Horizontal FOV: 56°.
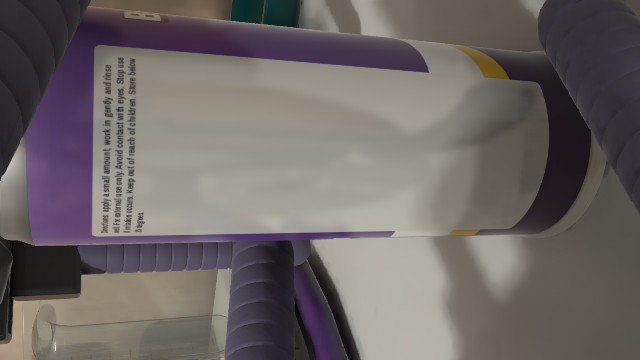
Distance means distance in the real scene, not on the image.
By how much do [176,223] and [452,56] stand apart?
68 millimetres

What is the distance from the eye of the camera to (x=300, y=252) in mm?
257

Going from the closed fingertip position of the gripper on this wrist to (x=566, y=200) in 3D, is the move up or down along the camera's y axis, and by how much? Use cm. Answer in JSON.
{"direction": "down", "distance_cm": 3.0}

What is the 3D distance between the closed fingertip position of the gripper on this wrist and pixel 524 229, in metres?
0.06

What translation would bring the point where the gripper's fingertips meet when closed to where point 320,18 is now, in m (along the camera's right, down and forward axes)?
(0.002, -0.057, 0.173)

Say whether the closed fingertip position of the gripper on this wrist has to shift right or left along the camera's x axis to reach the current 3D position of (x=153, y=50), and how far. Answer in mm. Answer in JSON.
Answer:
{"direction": "left", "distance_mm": 27}

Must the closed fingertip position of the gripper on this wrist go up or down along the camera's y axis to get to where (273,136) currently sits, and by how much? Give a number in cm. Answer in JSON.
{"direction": "down", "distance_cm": 1.8}

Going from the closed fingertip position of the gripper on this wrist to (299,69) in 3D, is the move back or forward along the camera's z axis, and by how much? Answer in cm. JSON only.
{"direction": "back", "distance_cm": 2.5}

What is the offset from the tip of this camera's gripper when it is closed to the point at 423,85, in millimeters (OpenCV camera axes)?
(22, 7, -16)

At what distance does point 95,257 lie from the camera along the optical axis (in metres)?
0.23

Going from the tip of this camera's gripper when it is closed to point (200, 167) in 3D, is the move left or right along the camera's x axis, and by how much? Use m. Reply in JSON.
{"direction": "left", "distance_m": 0.019}

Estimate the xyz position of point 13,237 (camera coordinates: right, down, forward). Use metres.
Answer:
(-0.055, 0.010, 0.110)

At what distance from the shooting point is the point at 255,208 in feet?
0.38

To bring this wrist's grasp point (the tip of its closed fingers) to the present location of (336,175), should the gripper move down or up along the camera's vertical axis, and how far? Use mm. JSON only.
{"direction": "down", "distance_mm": 25}

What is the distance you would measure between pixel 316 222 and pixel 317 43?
0.117 feet

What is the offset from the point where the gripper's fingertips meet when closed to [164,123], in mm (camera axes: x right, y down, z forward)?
(-25, 16, -36)

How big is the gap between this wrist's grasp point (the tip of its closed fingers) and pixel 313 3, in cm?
19.6

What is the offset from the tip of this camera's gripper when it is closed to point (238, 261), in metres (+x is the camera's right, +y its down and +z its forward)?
(-0.020, 0.047, 0.021)

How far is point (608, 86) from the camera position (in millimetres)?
100

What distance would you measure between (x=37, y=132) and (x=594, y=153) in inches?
4.45
